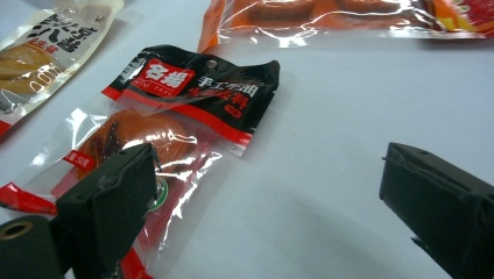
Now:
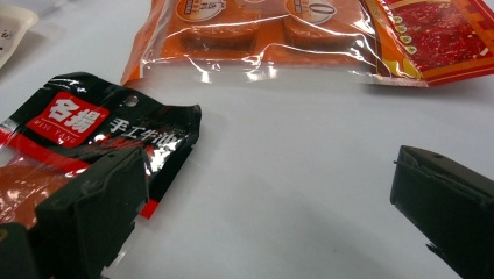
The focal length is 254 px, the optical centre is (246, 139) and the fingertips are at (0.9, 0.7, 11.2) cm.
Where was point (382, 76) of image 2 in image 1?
[438, 31]
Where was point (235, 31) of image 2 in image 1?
[297, 3]
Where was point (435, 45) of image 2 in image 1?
[487, 2]
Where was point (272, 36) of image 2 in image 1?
[328, 5]
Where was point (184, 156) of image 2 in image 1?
[268, 99]
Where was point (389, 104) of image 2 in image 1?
[445, 56]
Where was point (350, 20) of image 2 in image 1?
out of view
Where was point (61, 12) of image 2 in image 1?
[136, 1]
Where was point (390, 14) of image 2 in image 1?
out of view
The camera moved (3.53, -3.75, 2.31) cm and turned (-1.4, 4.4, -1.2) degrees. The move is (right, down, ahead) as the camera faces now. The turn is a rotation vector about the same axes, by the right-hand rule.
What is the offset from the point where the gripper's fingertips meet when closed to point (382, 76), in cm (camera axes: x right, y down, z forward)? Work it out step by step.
In image 1: (438, 31)
Lens distortion: small
With the camera's turn undone = (438, 31) rotated by (1.4, -4.4, 1.2) degrees = (413, 33)
Disparity in y = 33 − 76 = -43 px
Pixels from centre = 33 − 139 = -106 px
Depth = (focal length × move down − pixels from centre × move ahead) / disparity = (254 × (-3.75) − (-106) × 2.31) / (-43) = (-952.5 − (-244.86)) / (-43) = -707.64 / (-43) = 16.5 cm
Right of the camera = (x − centre x) × depth / focal length = (382 − 246) × 16.5 / 254 = 8.8 cm
Down from the camera = (y − centre y) × depth / focal length = (76 − 139) × 16.5 / 254 = -4.1 cm
From the fingertips = (right, down, depth) − fingertips = (8.8, -4.1, 16.5) − (0.9, 0.7, 11.2) = (7.9, -4.8, 5.3) cm
Between the fingers? no
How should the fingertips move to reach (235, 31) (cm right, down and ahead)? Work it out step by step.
In image 1: (297, 3)
Lens distortion: small
With the camera's turn undone = (297, 3) rotated by (1.4, -4.4, 1.2) degrees = (280, -2)
Disparity in x = 280 − 235 = 45 px
Pixels from centre = 280 − 246 = 34 px
Depth = (focal length × move right − pixels from centre × move ahead) / disparity = (254 × 3.53 − 34 × 2.31) / 45 = (896.62 − 78.54) / 45 = 818.08 / 45 = 18.2 cm
Right of the camera = (x − centre x) × depth / focal length = (235 − 246) × 18.2 / 254 = -0.8 cm
Down from the camera = (y − centre y) × depth / focal length = (31 − 139) × 18.2 / 254 = -7.7 cm
From the fingertips = (right, down, depth) − fingertips = (-0.8, -7.7, 18.2) − (0.9, 0.7, 11.2) = (-1.7, -8.4, 7.0) cm
Between the fingers? no
